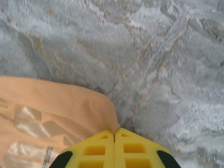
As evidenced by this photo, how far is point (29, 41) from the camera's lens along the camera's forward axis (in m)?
0.16

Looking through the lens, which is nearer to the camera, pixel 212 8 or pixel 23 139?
pixel 23 139

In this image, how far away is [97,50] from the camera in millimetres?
169

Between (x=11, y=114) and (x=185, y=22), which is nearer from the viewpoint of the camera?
(x=11, y=114)

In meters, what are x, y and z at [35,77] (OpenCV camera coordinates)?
(-0.094, -0.008, 0.164)

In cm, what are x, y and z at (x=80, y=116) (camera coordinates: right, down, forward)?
(-3.2, 3.2, 13.6)

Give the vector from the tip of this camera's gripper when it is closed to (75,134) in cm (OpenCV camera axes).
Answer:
(-4.2, 2.0, 5.7)

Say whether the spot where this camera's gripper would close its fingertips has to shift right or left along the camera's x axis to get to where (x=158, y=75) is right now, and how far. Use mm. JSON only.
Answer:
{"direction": "right", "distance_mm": 58}

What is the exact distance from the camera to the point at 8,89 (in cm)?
14.2

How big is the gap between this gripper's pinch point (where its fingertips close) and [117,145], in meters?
0.02

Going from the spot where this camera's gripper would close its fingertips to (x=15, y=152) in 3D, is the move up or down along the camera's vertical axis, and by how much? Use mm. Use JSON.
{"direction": "down", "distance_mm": 46}

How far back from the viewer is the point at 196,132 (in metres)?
0.18

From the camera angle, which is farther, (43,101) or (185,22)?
(185,22)

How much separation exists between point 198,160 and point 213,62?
13.2 centimetres

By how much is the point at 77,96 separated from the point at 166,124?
0.12 metres

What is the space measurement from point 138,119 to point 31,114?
127 millimetres

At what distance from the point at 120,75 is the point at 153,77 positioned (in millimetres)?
43

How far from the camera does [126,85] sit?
0.17 metres

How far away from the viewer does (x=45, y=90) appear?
0.464 ft

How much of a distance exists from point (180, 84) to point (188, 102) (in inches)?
1.06

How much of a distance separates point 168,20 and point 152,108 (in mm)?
116

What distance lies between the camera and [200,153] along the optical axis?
0.18m

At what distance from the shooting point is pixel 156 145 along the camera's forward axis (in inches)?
2.66

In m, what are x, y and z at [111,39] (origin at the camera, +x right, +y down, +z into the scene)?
(-0.002, -0.055, 0.170)

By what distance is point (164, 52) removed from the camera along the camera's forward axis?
0.17m
